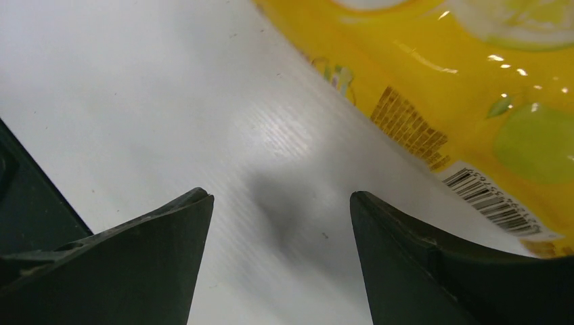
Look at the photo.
**What depth does the camera see pixel <281, 134> at? Use cm. Digits only.**
16.5

**What depth does the camera see pixel <137, 179> at? Use cm. Digits only.**
21.0

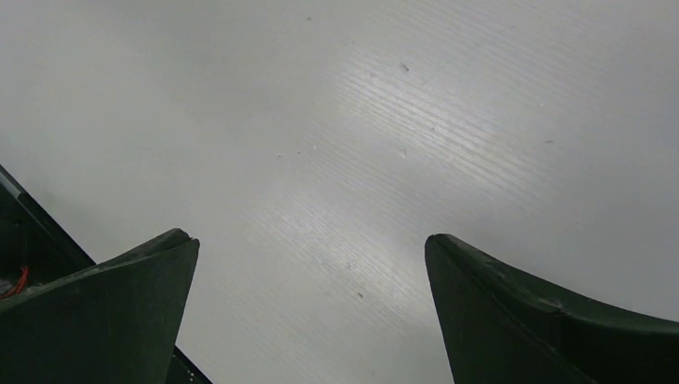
**What depth does the camera see pixel <553, 249> at? Use cm. Digits only.**
26.3

**What depth does the camera see pixel <533, 16> at? Use cm. Digits only.**
27.2

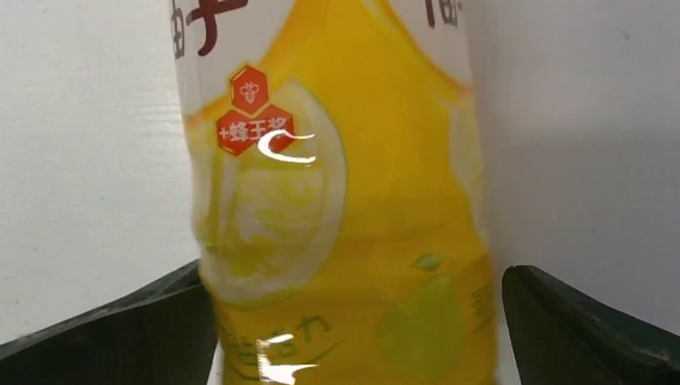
**What depth does the camera see pixel <249, 101> at? Use cm. Digits only.**
10.1

**What depth does the camera see pixel <369, 207> at? Use cm. Digits only.**
10.1

